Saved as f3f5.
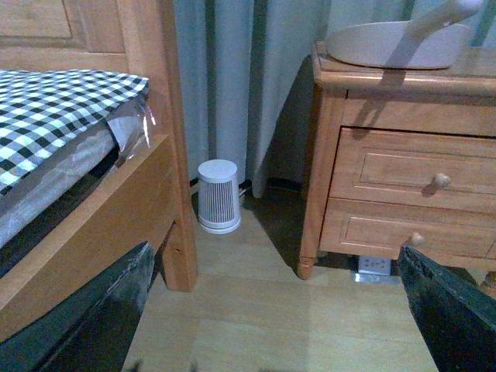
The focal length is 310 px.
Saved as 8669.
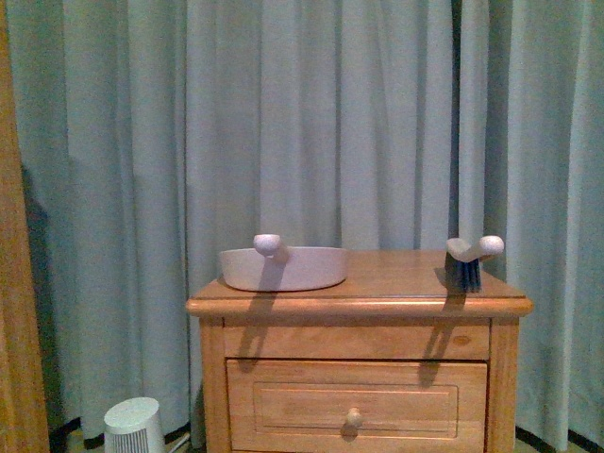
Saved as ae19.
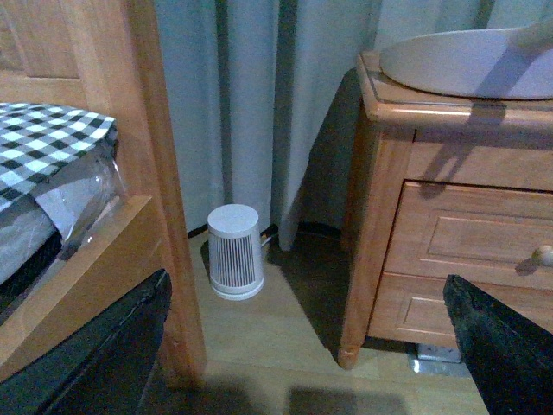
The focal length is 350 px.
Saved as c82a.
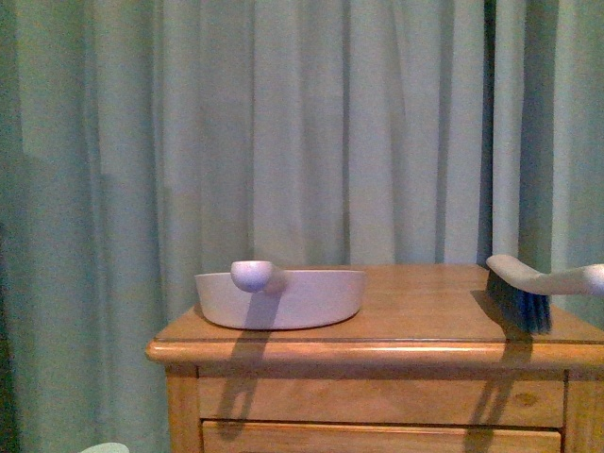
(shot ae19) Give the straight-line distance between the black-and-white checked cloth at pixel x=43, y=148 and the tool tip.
0.269 m
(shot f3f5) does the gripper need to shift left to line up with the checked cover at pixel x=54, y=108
yes
